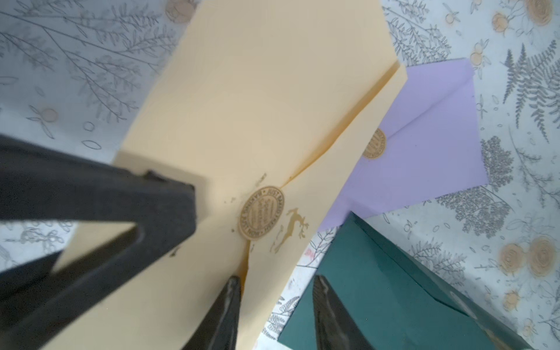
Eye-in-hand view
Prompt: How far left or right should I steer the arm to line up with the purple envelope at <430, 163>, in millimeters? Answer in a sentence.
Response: To be in line with the purple envelope at <430, 163>, the fingertips should slide 135 mm right.

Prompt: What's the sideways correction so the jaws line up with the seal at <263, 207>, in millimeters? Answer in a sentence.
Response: The lateral move that lines the hand up with the seal at <263, 207> is 7 mm left.

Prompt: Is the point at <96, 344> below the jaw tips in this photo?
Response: Yes.

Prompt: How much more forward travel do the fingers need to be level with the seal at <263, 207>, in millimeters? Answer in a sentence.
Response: To be level with the seal at <263, 207>, the gripper must still advance 12 mm.

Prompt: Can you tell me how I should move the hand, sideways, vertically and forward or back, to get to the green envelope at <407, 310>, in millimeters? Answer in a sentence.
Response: In the end effector's own frame, reaching the green envelope at <407, 310> takes a move of 111 mm right, 85 mm down and 41 mm forward.

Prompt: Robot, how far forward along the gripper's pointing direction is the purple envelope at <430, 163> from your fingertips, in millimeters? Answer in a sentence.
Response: Projected onto the approach axis, the distance from the fingertips to the purple envelope at <430, 163> comes to 98 mm.

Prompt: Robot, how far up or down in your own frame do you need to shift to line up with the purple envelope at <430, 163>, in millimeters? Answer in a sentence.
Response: In the tool frame, the up-or-down offset from the tool line to the purple envelope at <430, 163> is 19 mm up.

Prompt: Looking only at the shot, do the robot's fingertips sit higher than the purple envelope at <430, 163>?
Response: No.

